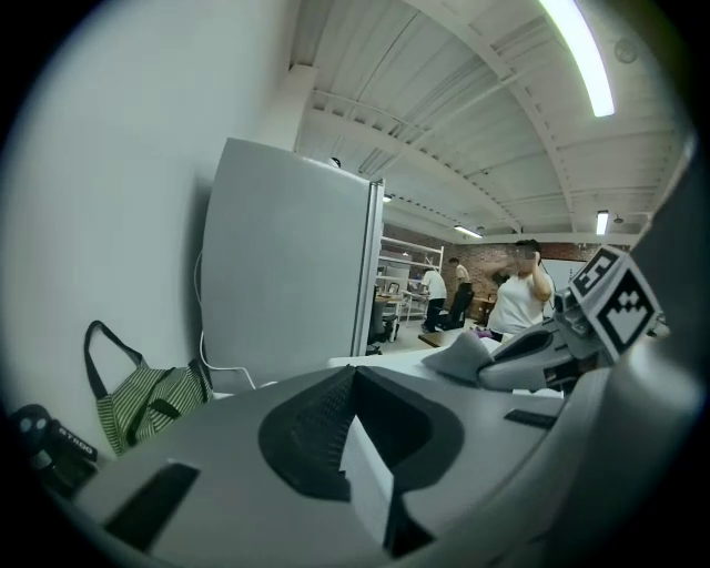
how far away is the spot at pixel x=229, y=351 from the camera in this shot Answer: The spot at pixel x=229, y=351 sits about 451 millimetres away.
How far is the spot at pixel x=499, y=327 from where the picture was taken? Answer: Depth: 1118 millimetres.
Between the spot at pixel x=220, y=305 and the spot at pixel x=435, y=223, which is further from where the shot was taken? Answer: My answer is the spot at pixel x=435, y=223.
